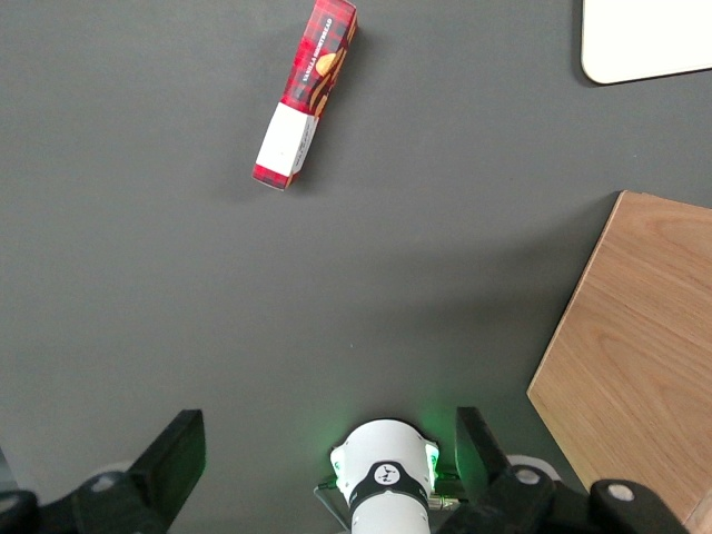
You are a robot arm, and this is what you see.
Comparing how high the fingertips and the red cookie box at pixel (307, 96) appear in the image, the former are lower.
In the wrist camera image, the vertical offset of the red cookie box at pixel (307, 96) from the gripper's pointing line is 0.191 metres up.
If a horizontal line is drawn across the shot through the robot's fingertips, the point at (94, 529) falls below it.
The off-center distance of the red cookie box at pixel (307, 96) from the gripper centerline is 0.042 metres to the left.
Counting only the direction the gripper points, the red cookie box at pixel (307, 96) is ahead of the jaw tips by 0.343 metres.
